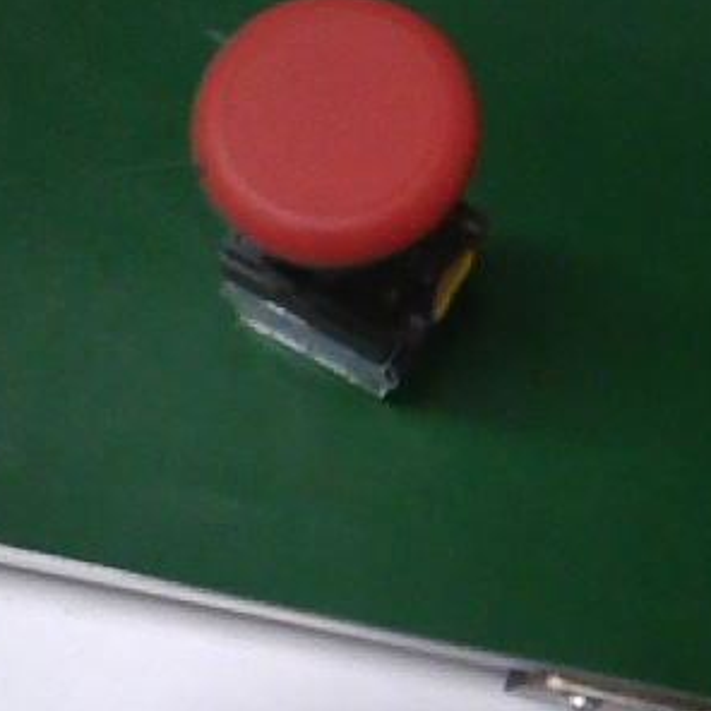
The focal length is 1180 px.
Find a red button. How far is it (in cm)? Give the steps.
Position in the image: (335, 111)
Opposite edges: (193, 129), (476, 129)
Apparent size = 476 − 193 = 283 px
Physical size ≈ 3.8 cm
Distance from the camera = focal length × physical size / apparent size = 1180 × 3.8 / 283 = 15.8 cm
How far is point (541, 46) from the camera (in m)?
0.24
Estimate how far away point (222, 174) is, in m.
0.15
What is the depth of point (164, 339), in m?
0.22
